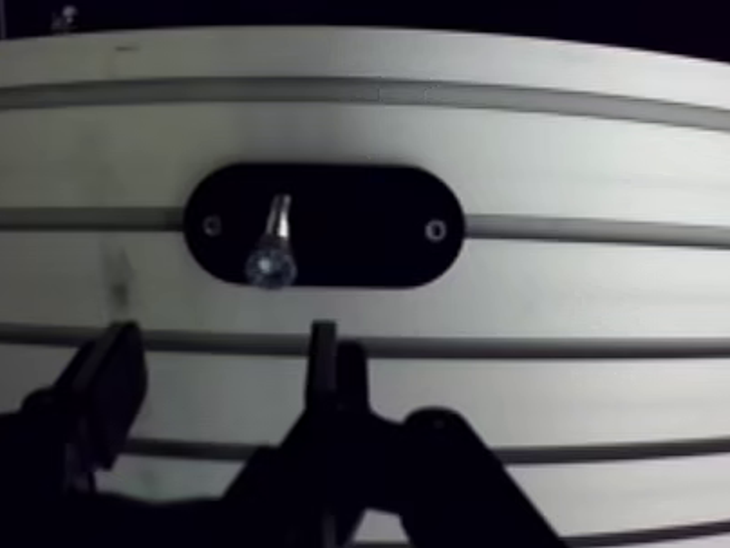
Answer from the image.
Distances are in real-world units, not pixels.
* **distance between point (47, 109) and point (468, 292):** 7.2 in
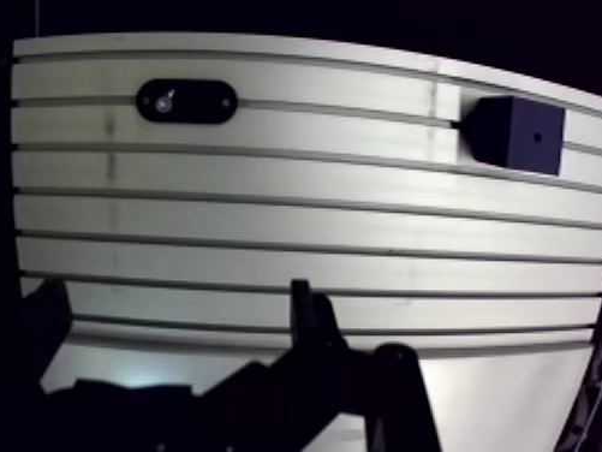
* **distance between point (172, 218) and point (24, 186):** 7.0 in
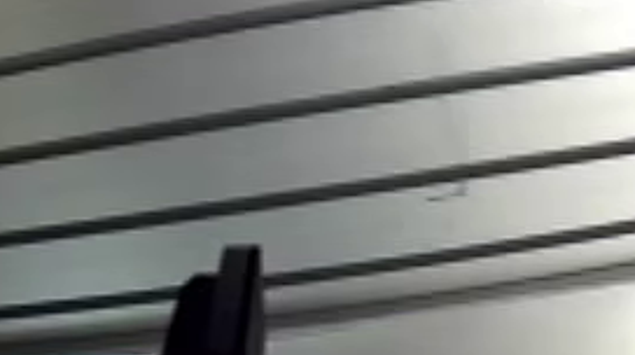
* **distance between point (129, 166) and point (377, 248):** 5.5 in
